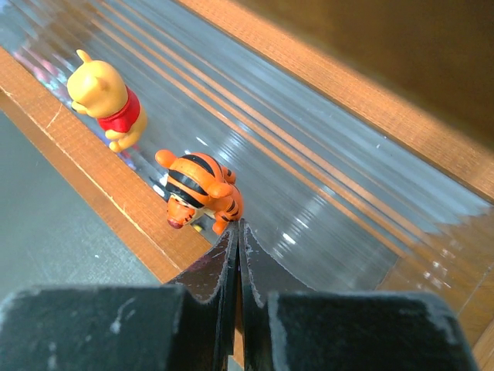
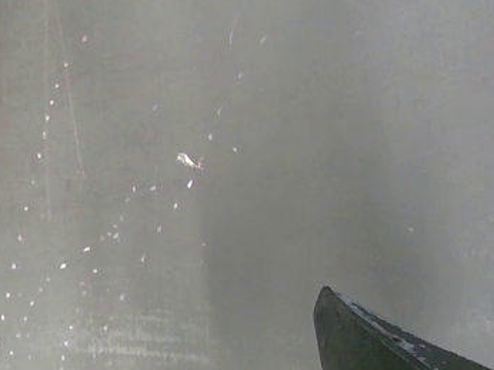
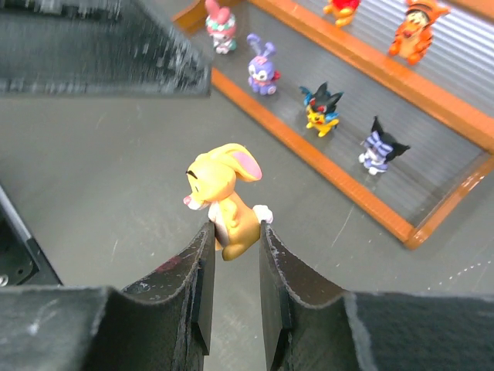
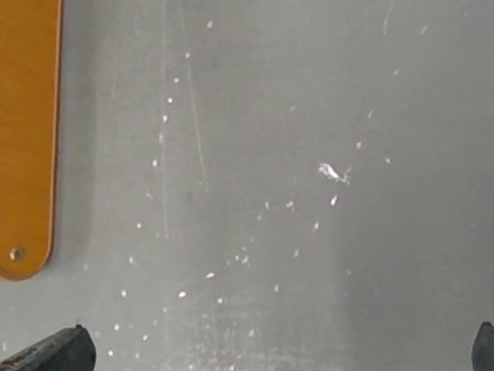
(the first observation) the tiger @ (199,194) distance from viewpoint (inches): 4.5
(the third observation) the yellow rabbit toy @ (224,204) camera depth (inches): 5.3
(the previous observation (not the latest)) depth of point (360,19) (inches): 11.4
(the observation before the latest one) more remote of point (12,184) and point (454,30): point (12,184)
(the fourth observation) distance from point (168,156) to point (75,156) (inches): 2.1
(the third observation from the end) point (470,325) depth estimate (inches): 8.3
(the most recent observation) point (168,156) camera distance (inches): 11.2
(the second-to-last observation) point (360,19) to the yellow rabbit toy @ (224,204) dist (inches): 10.2
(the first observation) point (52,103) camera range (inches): 7.2
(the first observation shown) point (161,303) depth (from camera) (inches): 1.3
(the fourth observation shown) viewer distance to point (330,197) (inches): 9.6
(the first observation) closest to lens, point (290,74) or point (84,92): point (84,92)
